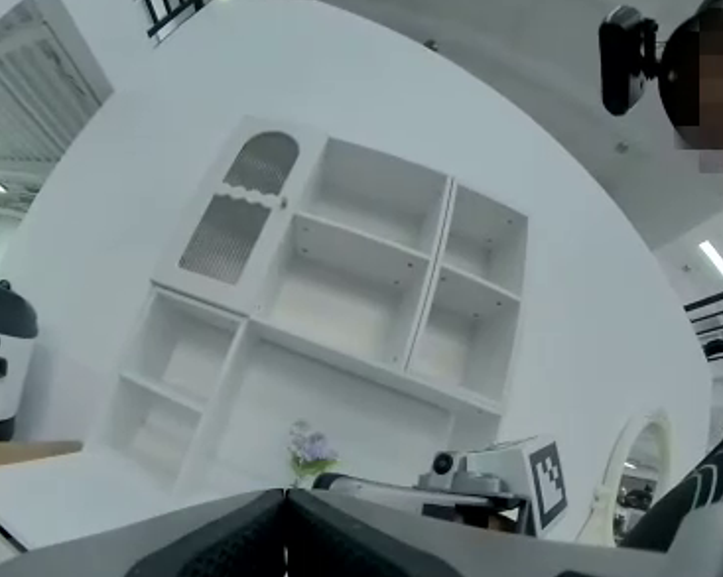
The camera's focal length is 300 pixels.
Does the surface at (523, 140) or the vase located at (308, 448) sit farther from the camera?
It's the surface at (523, 140).
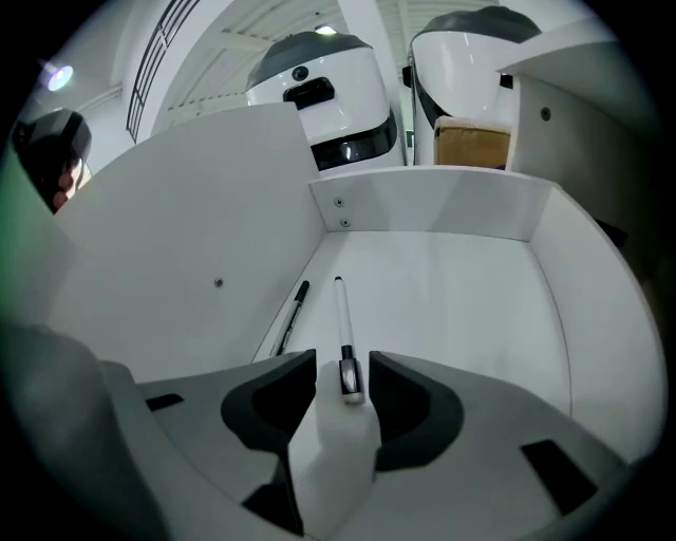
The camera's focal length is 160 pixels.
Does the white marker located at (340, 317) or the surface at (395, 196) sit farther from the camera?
It's the surface at (395, 196).
